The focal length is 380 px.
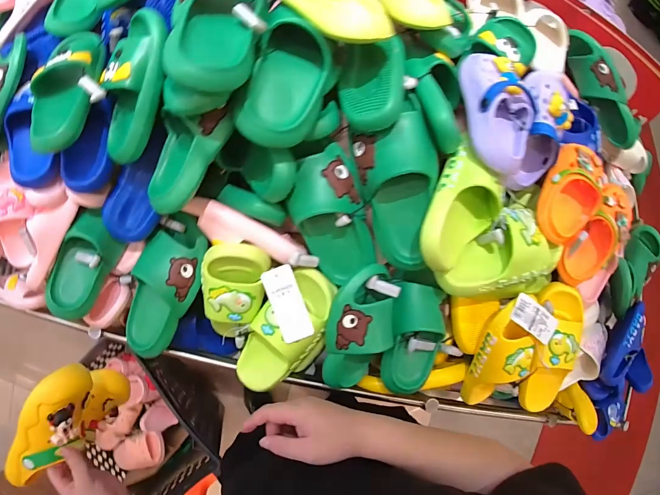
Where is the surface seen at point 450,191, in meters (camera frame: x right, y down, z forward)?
(0.145, -0.066, 0.428)

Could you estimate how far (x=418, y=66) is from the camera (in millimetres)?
429

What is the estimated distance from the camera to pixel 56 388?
316 mm

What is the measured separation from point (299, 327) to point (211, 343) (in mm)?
214

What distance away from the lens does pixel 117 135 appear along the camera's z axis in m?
0.399

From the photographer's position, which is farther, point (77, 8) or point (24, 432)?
point (77, 8)

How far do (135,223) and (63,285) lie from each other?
159 mm

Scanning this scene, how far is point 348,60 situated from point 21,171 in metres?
0.466

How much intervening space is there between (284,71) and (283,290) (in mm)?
271

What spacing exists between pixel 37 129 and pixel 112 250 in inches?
8.55

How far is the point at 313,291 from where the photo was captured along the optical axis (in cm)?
50.9

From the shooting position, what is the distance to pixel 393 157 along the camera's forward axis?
430 millimetres

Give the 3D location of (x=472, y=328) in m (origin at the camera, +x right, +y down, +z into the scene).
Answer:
(0.219, 0.112, 0.527)

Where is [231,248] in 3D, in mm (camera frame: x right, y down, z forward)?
(-124, 0, 464)

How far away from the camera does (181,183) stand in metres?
0.400

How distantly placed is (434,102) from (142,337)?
519 millimetres

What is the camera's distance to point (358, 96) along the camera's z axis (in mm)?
413

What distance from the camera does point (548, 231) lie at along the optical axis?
1.493ft

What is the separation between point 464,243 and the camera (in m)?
0.472

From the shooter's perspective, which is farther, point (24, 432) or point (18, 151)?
point (18, 151)

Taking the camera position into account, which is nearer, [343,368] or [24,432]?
[24,432]
